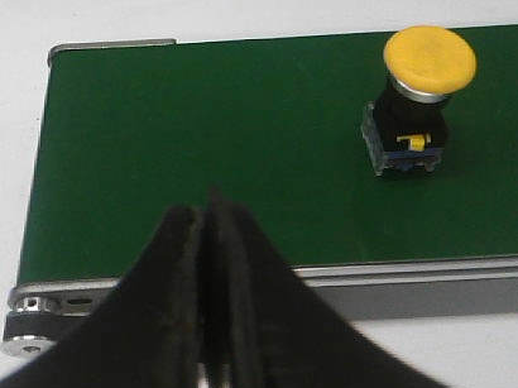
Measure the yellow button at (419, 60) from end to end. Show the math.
Actual size ~ 3.8 cm
Endpoints: (384, 60), (475, 60)
Apparent size = 475 - 384 = 91 px
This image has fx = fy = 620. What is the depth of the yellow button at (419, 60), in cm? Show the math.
Depth = focal length * actual size / apparent size = 620 * 3.8 / 91 = 25.9 cm
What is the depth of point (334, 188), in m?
0.31
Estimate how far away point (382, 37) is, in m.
0.38
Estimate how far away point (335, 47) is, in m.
0.38
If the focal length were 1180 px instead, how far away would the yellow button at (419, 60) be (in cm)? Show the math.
Depth = focal length * actual size / apparent size = 1180 * 3.8 / 91 = 49.3 cm
